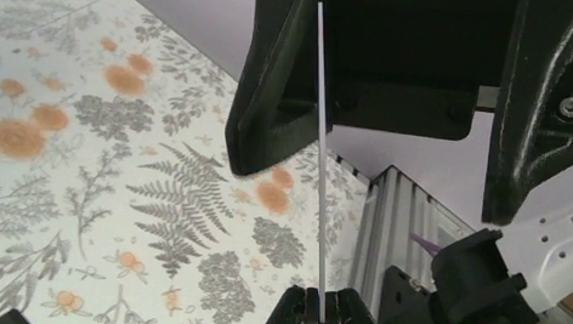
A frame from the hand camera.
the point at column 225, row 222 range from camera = 50.0 centimetres
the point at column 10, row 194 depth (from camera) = 38.8 centimetres
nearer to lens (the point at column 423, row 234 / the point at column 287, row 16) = The point at column 287, row 16
